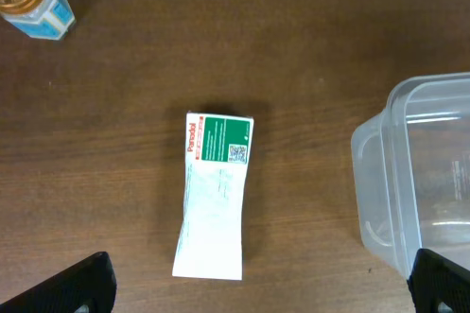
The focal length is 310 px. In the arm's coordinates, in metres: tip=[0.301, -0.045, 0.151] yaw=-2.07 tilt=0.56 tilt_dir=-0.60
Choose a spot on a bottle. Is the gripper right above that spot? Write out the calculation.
Bottle: pixel (34, 8)
Where the gripper would land: (251, 219)
Error right in the picture ≈ -0.158 m
Error up in the picture ≈ 0.151 m
Picture right, in the arm's axes = (cos(yaw), sin(yaw)) = (cos(-2.07), sin(-2.07)) = (-0.479, -0.878)
Picture up, in the arm's axes = (-sin(yaw), cos(yaw)) = (0.878, -0.479)
Move = error right × picture right + error up × picture up = -0.158 × (-0.479, -0.878) + 0.151 × (0.878, -0.479) = (0.208, 0.066) m
Goal = tip + move = (0.301, -0.045) + (0.208, 0.066) = (0.509, 0.021) m
Distance to move = √(0.208² + 0.066²) = 0.218 m
Lined up (within 0.02 m)? 0.218 ≥ 0.02, so no
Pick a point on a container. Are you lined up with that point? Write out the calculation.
Container: pixel (459, 149)
Where the gripper would land: (251, 219)
Error right in the picture ≈ 0.186 m
Error up in the picture ≈ 0.063 m
Picture right, in the arm's axes = (cos(yaw), sin(yaw)) = (cos(-2.07), sin(-2.07)) = (-0.479, -0.878)
Picture up, in the arm's axes = (-sin(yaw), cos(yaw)) = (0.878, -0.479)
Move = error right × picture right + error up × picture up = 0.186 × (-0.479, -0.878) + 0.063 × (0.878, -0.479) = (-0.034, -0.193) m
Goal = tip + move = (0.301, -0.045) + (-0.034, -0.193) = (0.267, -0.238) m
Distance to move = √((-0.034)² + (-0.193)²) = 0.196 m
Lined up (within 0.02 m)? 0.196 ≥ 0.02, so no
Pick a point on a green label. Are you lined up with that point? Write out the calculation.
Green label: pixel (225, 130)
Where the gripper would land: (251, 219)
Error right in the picture ≈ -0.022 m
Error up in the picture ≈ 0.068 m
Picture right, in the arm's axes = (cos(yaw), sin(yaw)) = (cos(-2.07), sin(-2.07)) = (-0.479, -0.878)
Picture up, in the arm's axes = (-sin(yaw), cos(yaw)) = (0.878, -0.479)
Move = error right × picture right + error up × picture up = -0.022 × (-0.479, -0.878) + 0.068 × (0.878, -0.479) = (0.070, -0.013) m
Goal = tip + move = (0.301, -0.045) + (0.070, -0.013) = (0.371, -0.058) m
Distance to move = √(0.070² + (-0.013)²) = 0.071 m
Lined up (within 0.02 m)? 0.071 ≥ 0.02, so no
